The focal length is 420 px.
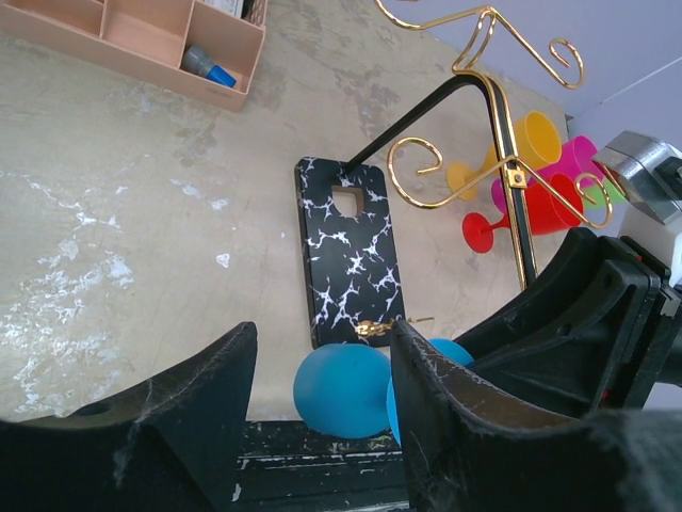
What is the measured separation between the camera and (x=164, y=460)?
7.1 cm

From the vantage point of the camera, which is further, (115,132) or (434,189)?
(434,189)

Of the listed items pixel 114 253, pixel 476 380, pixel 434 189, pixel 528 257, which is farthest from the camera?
pixel 434 189

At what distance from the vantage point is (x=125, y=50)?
45.0 cm

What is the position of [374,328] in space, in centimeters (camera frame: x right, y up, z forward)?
(3.7, -8.9, 54.4)

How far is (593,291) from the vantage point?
213 mm

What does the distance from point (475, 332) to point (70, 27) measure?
49.6 cm

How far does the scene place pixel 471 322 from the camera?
66.9 centimetres

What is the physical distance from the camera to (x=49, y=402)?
37.7 centimetres

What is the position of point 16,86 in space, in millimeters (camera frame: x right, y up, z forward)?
(-342, 179, 425)

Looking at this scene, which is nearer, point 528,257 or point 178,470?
point 178,470

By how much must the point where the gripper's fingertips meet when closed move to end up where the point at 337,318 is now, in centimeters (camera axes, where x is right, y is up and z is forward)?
(-0.3, -4.9, 37.8)

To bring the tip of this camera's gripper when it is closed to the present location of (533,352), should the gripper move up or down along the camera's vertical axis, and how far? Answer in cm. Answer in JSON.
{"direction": "down", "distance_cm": 2.6}

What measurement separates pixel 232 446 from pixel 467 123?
792 mm

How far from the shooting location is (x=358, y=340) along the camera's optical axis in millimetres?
535

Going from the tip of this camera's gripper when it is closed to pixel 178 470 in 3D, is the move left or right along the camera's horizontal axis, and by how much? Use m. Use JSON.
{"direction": "left", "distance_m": 0.023}

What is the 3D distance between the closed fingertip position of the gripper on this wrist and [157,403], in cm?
7.7

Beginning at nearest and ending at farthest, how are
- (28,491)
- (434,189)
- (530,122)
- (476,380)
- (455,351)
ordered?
(28,491) < (476,380) < (455,351) < (530,122) < (434,189)

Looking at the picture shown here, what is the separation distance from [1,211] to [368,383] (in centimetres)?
38.3

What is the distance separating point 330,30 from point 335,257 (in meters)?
0.392

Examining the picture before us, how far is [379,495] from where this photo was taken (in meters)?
0.511

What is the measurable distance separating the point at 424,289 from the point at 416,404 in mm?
543

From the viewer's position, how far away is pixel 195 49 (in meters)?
0.501

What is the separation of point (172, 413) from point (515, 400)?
0.065m

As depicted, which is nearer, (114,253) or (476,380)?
(476,380)

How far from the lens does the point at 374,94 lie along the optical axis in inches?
26.99

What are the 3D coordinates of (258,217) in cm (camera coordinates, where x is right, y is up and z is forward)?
(-11.2, 5.4, 52.6)
